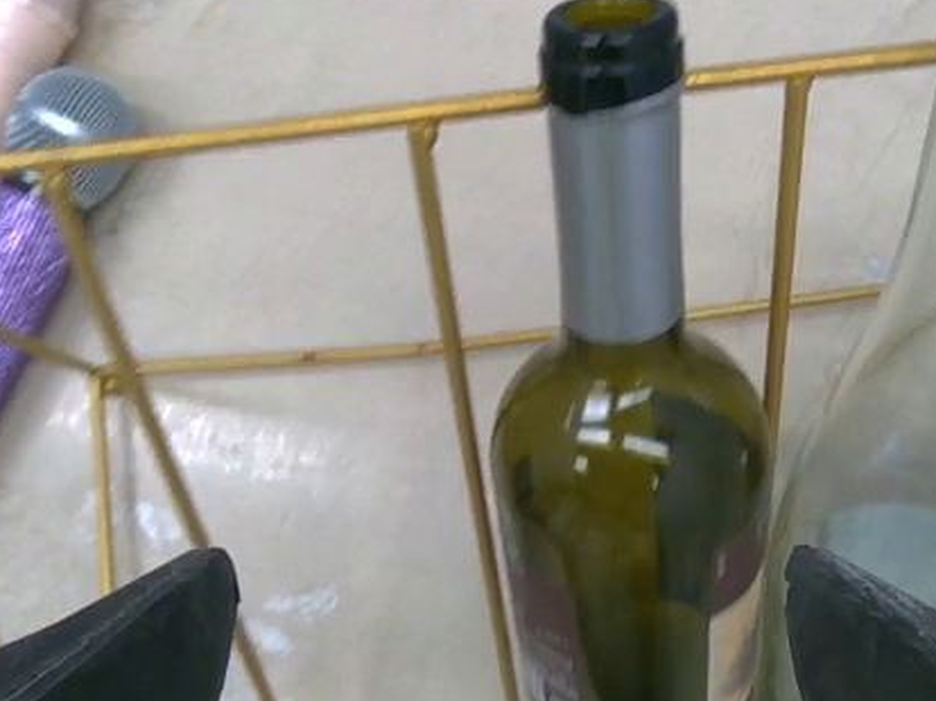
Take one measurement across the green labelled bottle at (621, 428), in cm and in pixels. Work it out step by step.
Physical size ≈ 6.9 cm
Opposite edges: (496, 428), (767, 428)
Apparent size = 767 - 496 = 271 px
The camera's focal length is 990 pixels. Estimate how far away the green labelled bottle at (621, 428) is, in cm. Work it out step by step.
Depth = focal length · physical size / apparent size = 990 · 6.9 / 271 = 25.2 cm
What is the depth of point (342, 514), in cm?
41.9
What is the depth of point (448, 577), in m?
0.414
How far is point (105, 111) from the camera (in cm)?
40.0
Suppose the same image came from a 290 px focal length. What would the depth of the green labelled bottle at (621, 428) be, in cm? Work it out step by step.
Depth = focal length · physical size / apparent size = 290 · 6.9 / 271 = 7.4 cm
